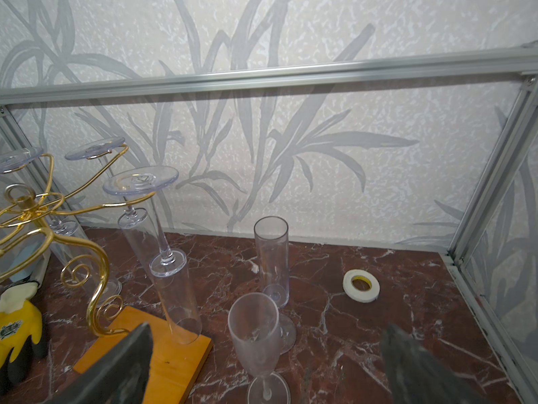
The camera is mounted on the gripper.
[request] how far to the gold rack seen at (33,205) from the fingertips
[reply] Looks like 279 millimetres.
